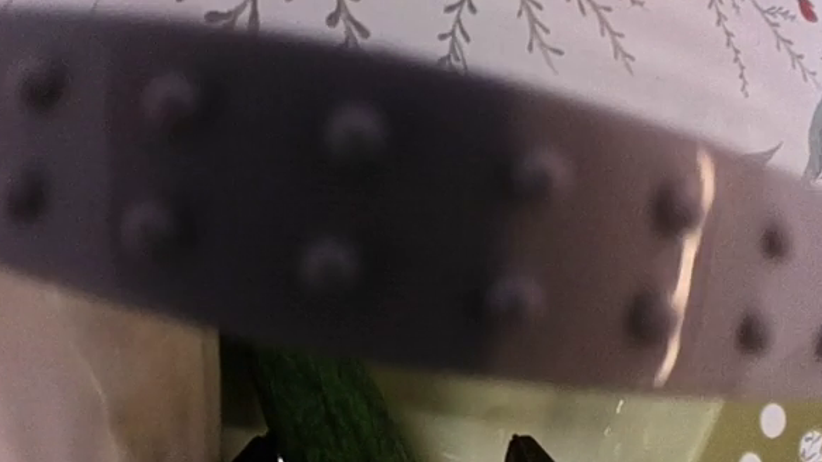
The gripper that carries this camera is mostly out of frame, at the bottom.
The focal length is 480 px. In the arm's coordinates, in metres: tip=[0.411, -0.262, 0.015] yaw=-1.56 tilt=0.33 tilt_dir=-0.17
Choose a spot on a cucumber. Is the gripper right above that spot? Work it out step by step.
Cucumber: at (344, 448)
Spot straight below the gripper: (392, 450)
Gap right in the image ≈ -0.011 m
Gap up in the image ≈ 0.002 m
Image right, in the arm's axes = (cos(yaw), sin(yaw)) = (cos(-1.56), sin(-1.56)) = (0.011, -1.000)
Image up, in the arm's axes = (-sin(yaw), cos(yaw)) = (1.000, 0.011)
Move = gap right · image right + gap up · image up = -0.011 · (0.011, -1.000) + 0.002 · (1.000, 0.011) = (0.002, 0.011) m
Goal = tip + move = (0.411, -0.262) + (0.002, 0.011) = (0.413, -0.251) m
Distance to move = √(0.002² + 0.011²) = 0.011 m
Lined up (within 0.02 m)? 0.011 < 0.02, so yes
